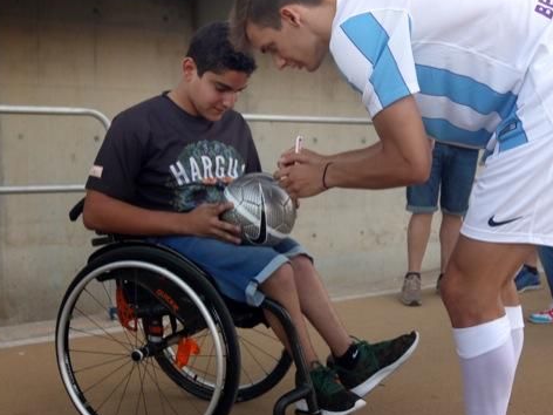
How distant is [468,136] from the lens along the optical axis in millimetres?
2091

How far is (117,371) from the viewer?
10.9 ft

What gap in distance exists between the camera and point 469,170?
190 inches

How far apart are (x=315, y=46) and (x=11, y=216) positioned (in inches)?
140

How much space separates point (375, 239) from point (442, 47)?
445 cm

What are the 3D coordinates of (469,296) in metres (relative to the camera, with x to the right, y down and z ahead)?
(0.50, 0.23, 2.00)

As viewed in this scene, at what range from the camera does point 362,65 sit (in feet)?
6.07

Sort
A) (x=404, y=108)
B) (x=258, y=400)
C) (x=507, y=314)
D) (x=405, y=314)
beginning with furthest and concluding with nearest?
(x=405, y=314)
(x=258, y=400)
(x=507, y=314)
(x=404, y=108)

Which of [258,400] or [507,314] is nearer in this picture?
[507,314]

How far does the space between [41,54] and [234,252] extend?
10.8ft

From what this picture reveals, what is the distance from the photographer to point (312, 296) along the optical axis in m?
2.54

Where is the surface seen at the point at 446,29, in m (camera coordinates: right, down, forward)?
(0.42, -0.43, 1.89)

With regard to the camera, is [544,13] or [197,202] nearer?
[544,13]

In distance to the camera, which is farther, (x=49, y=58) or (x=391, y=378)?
(x=49, y=58)

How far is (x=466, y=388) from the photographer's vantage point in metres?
2.09

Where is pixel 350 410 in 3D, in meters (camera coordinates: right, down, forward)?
(0.23, 0.63, 2.42)

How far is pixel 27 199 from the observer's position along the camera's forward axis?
5104 mm

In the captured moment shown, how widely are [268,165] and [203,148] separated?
2.73m

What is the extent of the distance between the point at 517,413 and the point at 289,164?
1427 mm

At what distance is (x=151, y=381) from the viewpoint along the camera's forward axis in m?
3.20

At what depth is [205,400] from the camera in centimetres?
294

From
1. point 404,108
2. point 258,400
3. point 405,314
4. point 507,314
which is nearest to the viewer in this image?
point 404,108

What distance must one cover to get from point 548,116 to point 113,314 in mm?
2175
